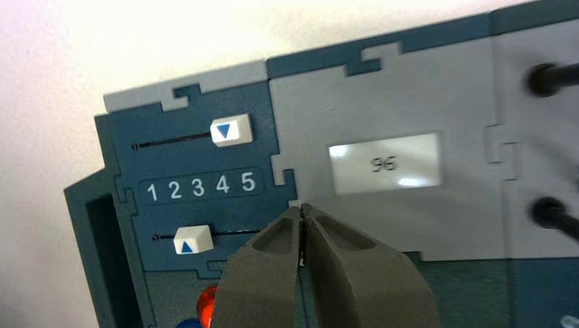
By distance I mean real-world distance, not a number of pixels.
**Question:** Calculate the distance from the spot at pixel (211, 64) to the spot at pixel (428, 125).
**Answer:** Approximately 175 mm.

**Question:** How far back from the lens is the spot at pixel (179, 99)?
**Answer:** Approximately 162 mm.

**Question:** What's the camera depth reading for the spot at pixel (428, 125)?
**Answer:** Approximately 139 mm.

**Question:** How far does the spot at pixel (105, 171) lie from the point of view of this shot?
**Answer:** Approximately 180 mm.

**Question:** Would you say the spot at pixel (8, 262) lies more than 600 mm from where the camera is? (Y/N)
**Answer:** N.

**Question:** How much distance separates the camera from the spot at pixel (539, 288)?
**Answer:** Approximately 141 mm.

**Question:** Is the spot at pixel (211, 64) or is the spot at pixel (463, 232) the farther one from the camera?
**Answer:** The spot at pixel (211, 64).

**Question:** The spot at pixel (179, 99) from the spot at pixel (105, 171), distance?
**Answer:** Approximately 68 mm.

